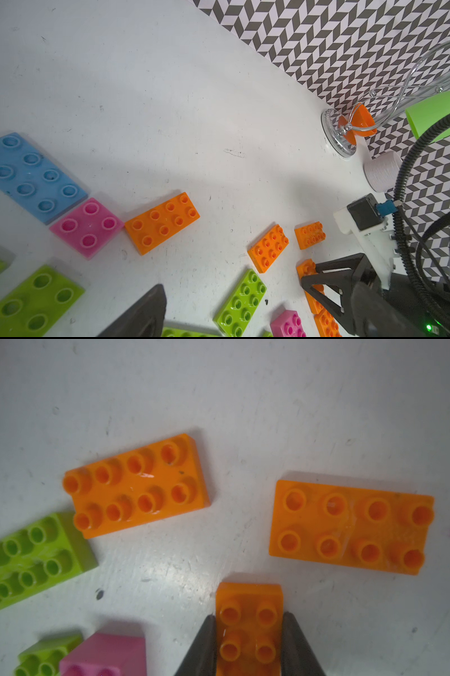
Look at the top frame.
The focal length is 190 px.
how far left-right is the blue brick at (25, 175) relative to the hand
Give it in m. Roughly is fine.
Left by 0.17 metres
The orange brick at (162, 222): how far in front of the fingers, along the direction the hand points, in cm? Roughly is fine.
Around 9 centimetres
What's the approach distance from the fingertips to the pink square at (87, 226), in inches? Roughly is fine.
Around 2 inches
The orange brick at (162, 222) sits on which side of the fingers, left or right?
Left
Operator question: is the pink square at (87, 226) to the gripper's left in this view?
Yes
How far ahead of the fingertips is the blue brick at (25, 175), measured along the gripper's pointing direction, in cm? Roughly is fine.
Around 7 centimetres
